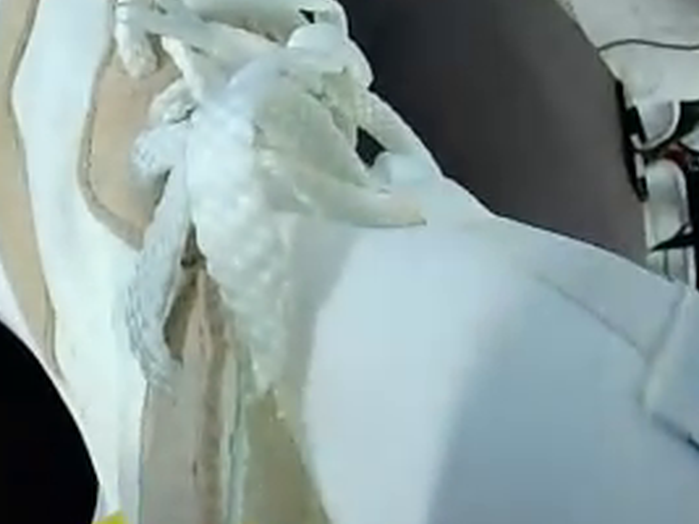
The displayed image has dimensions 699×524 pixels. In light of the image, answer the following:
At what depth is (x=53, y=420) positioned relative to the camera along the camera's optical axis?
0.455ft

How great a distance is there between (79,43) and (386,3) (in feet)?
0.750

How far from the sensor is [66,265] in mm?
93

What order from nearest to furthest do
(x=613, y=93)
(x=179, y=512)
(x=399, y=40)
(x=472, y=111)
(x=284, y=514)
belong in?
(x=179, y=512) → (x=284, y=514) → (x=399, y=40) → (x=472, y=111) → (x=613, y=93)

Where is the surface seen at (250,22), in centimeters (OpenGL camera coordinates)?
(-1.9, 5.2, -11.0)

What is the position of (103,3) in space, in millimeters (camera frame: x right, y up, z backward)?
(-47, 55, -99)

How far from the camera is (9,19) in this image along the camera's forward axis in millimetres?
100

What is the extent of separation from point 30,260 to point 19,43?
0.051 m

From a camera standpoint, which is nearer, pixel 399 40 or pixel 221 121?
pixel 221 121

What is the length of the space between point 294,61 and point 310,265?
0.042m

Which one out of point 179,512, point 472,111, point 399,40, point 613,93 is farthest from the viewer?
point 613,93

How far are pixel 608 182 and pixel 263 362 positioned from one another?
23.42 inches

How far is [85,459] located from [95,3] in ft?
0.418

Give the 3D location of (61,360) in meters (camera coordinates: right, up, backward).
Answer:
(-0.054, -0.019, -0.094)

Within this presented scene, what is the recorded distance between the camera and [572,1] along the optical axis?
2.205 feet

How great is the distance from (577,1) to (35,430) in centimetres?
79.4

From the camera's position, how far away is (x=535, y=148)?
412 mm

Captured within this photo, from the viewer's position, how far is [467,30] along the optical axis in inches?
14.15

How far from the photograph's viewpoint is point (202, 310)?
0.076 m

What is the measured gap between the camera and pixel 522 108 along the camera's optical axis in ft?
1.333

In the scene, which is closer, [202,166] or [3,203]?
[202,166]

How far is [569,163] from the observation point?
47.2cm
